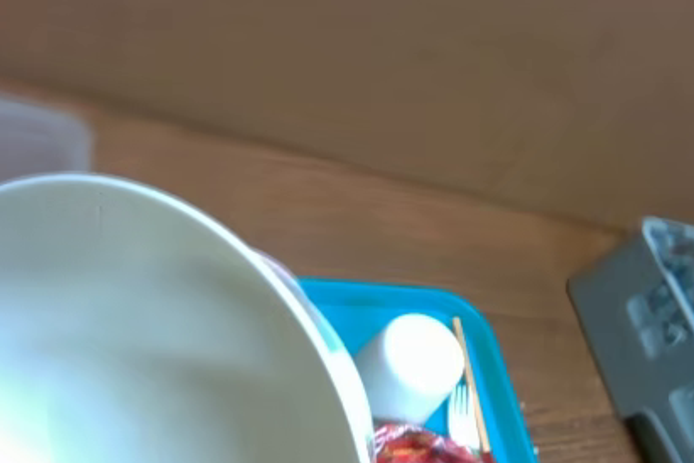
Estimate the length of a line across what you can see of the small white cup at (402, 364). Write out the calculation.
Actual size: about 6.0 cm
Edge pixels: (374, 336), (440, 401)
Apparent size = sqrt((440 - 374)^2 + (401 - 336)^2) = 93 px
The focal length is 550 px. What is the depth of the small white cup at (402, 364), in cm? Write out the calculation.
Distance from the camera = focal length * actual size / apparent size = 550 * 6.0 / 93 = 35.5 cm
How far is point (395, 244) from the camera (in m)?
0.523
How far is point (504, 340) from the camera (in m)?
0.512
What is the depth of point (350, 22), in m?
0.415
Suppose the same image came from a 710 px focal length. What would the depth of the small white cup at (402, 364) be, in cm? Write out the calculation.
Distance from the camera = focal length * actual size / apparent size = 710 * 6.0 / 93 = 45.8 cm
